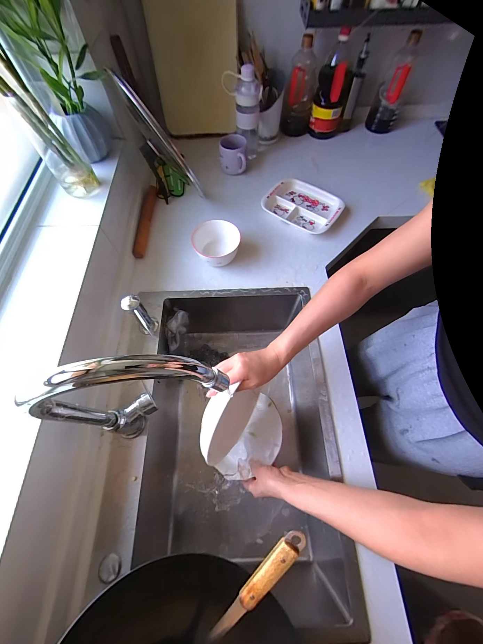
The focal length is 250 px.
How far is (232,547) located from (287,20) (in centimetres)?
151.9

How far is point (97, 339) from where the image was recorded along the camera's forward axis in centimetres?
62.8

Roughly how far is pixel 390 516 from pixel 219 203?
85.5 cm

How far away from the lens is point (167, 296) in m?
0.647

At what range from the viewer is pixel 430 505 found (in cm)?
32.8

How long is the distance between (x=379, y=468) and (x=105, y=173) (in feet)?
3.575

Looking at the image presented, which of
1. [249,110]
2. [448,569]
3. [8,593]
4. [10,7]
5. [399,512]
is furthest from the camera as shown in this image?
[249,110]

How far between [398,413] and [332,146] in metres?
0.937

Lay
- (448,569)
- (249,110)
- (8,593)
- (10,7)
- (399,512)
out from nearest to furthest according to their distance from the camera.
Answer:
(448,569)
(399,512)
(8,593)
(10,7)
(249,110)

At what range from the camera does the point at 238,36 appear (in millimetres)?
737

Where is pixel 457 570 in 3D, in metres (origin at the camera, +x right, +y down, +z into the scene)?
(0.233, 0.268, 0.273)

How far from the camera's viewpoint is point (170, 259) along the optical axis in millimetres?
744

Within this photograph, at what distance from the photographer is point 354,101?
0.870 meters

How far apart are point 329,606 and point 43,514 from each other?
0.542 metres

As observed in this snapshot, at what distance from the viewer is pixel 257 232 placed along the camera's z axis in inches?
29.86

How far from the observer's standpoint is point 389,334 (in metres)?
0.572

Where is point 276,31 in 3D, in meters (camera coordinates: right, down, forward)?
(0.111, -0.930, 0.809)

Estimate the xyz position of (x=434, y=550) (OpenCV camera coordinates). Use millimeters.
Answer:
(223, 263, 292)

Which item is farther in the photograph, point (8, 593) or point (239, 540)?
point (239, 540)

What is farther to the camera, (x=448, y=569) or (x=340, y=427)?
(x=340, y=427)

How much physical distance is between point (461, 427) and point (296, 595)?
41.2cm

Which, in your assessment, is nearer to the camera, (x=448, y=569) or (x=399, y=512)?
(x=448, y=569)

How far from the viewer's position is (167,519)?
0.697m
